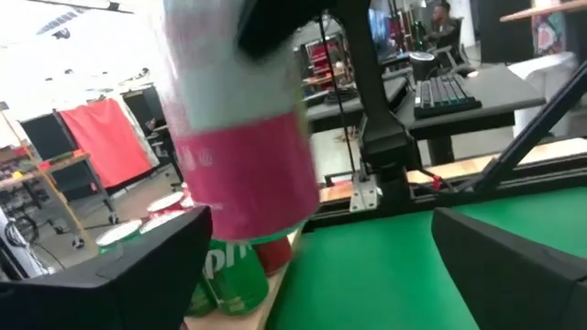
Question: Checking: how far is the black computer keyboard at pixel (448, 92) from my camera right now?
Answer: 34.0 in.

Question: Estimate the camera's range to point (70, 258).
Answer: 123.0 in.

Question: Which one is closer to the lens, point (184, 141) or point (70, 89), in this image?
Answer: Point (184, 141).

